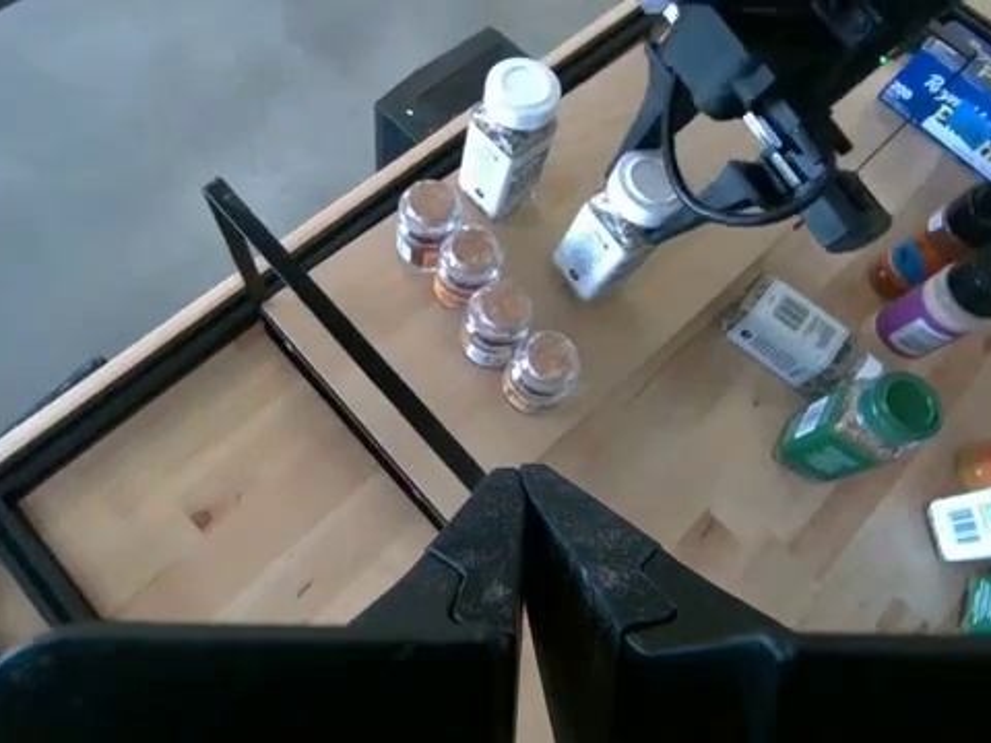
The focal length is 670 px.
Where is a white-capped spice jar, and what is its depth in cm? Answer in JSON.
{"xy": [603, 248], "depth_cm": 41.0}
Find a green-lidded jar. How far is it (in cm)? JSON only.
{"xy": [874, 420], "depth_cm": 39.6}
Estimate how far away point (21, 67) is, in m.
1.61
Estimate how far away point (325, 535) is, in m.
0.45
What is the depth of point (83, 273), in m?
1.42
